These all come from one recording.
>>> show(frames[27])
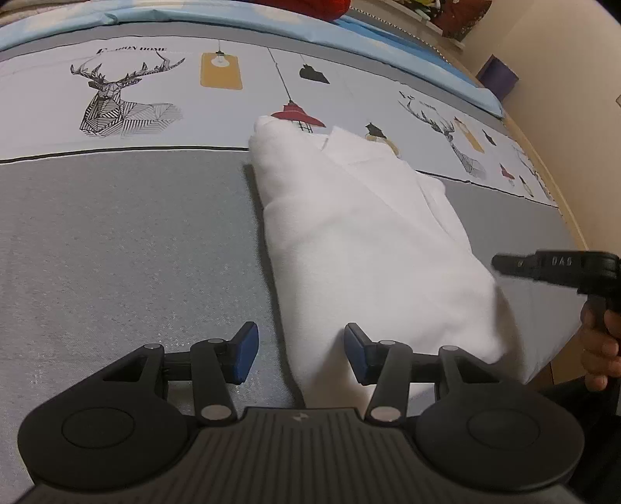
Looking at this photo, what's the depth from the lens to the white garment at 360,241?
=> ~209 millimetres.
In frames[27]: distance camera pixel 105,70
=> ~273 millimetres.
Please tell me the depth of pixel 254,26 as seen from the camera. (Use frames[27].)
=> ~470 millimetres.
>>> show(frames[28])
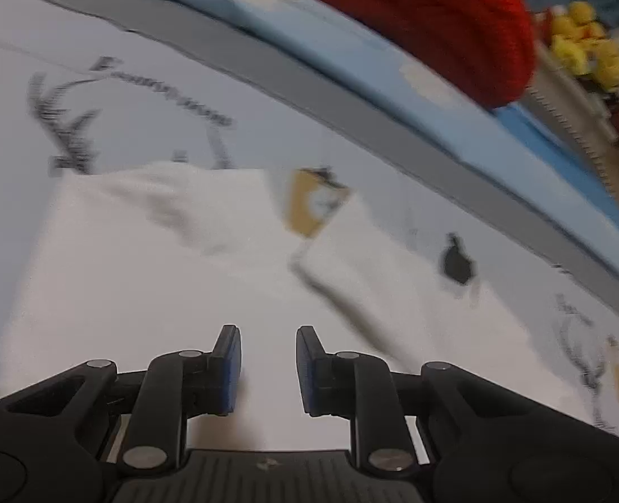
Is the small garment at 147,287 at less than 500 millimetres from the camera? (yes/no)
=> Yes.
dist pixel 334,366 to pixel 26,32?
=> ~357 millimetres.
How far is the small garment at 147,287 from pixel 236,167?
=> ~126 millimetres.
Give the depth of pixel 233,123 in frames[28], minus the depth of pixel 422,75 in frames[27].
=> -356 millimetres.
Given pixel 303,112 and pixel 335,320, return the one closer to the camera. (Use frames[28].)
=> Pixel 335,320.
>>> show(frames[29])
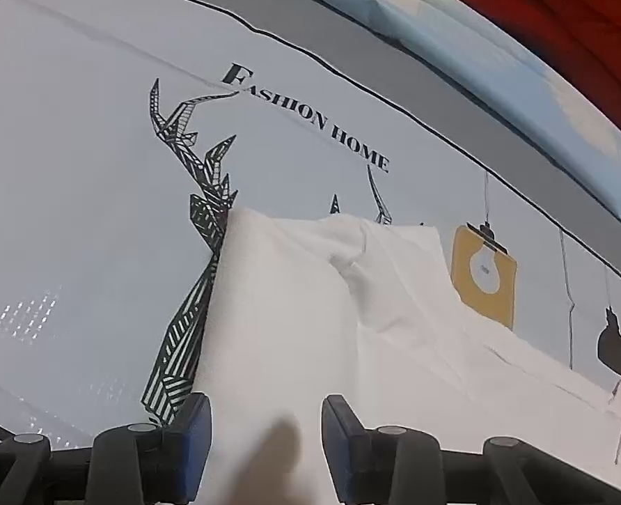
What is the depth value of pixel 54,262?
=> ~215 millimetres.
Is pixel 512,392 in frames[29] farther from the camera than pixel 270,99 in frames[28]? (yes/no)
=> No.
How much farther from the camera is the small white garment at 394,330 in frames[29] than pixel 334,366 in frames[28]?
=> 178 millimetres.
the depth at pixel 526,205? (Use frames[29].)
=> ~423 millimetres.
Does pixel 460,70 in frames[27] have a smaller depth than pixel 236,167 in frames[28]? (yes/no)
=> No.
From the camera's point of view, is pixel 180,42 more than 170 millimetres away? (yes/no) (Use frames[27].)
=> Yes.
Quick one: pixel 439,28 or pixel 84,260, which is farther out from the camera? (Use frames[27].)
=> Pixel 439,28.
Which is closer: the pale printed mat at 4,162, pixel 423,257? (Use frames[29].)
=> The pale printed mat at 4,162.
